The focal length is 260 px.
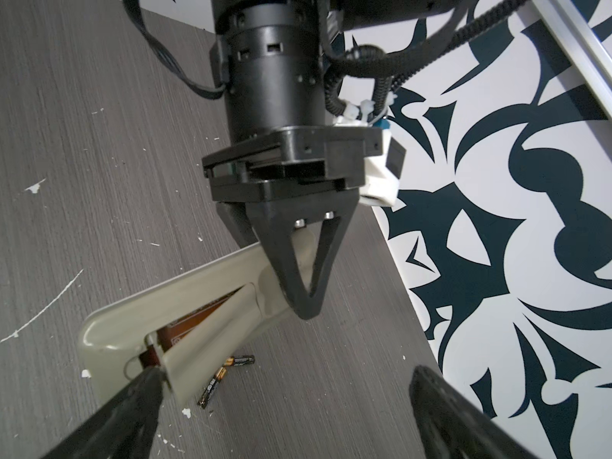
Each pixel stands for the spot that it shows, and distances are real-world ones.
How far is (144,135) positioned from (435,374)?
421 millimetres

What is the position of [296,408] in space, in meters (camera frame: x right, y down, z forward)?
(-0.015, 0.232, 0.353)

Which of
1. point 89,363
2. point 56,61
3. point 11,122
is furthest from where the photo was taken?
point 56,61

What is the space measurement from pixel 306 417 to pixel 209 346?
12.68 inches

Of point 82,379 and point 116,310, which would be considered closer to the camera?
point 116,310

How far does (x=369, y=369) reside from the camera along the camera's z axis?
0.465 meters

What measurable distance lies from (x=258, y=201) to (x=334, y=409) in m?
0.387

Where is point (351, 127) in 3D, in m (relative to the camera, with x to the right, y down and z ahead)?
(0.019, -0.042, 0.115)

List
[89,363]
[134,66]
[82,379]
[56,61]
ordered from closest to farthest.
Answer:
[89,363]
[82,379]
[56,61]
[134,66]

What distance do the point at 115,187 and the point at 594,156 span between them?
708 millimetres

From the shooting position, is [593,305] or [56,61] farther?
[593,305]

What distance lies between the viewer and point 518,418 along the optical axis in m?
0.543

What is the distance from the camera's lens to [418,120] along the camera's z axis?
0.609m

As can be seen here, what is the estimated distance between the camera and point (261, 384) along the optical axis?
33.5 cm

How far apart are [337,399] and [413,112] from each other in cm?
57.7

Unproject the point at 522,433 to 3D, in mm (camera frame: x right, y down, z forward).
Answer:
(430, 382, 541)

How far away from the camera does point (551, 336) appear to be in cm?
49.5

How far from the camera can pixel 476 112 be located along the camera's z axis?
21.16 inches

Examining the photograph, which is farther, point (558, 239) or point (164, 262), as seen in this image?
point (558, 239)

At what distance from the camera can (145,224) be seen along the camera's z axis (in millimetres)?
314

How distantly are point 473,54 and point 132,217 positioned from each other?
0.657 m

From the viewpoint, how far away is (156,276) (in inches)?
11.84

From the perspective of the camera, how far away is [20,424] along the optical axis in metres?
0.197
